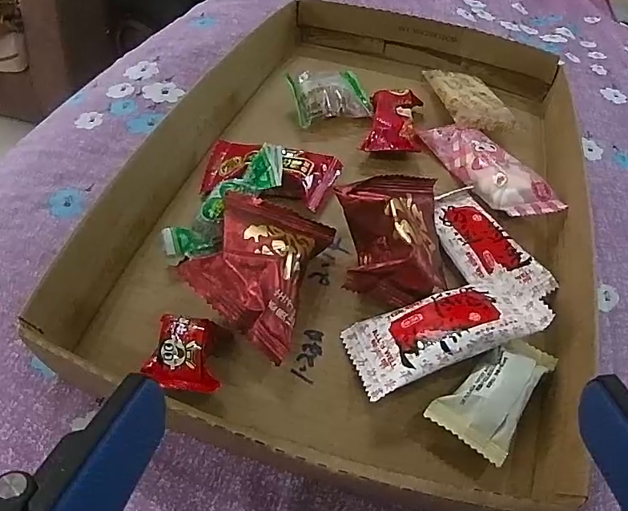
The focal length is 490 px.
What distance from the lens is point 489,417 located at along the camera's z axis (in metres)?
0.164

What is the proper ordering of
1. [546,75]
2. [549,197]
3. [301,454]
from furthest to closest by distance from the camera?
[546,75]
[549,197]
[301,454]

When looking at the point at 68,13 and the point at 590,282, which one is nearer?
the point at 590,282

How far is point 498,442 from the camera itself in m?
0.161

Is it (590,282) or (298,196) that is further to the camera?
(298,196)

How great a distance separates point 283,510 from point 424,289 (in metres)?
0.103

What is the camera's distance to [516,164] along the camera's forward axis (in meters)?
0.240

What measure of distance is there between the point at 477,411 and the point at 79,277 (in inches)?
6.52

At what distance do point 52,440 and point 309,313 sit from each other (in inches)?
4.78

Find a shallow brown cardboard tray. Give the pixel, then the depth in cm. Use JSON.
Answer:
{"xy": [577, 210], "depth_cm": 21.5}

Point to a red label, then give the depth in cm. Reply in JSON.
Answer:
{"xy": [447, 333], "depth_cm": 17.7}

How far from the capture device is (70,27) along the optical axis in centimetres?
114.4

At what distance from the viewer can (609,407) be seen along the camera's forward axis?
8.8 centimetres

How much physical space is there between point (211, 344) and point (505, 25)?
395mm

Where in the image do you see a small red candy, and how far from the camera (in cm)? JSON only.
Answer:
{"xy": [183, 354], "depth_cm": 17.6}

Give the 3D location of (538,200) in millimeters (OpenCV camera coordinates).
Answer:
(112, -27, 227)

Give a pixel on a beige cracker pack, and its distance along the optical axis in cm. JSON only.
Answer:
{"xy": [471, 100], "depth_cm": 27.1}

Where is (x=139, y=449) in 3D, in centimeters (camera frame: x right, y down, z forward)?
(-3.8, 4.2, 9.6)

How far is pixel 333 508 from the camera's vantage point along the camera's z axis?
0.160m

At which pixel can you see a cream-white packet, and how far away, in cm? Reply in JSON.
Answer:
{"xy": [491, 397], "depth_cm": 16.6}

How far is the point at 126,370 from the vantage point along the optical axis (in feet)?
0.622

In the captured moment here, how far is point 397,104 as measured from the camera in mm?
276

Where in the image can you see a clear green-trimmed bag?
(327,96)
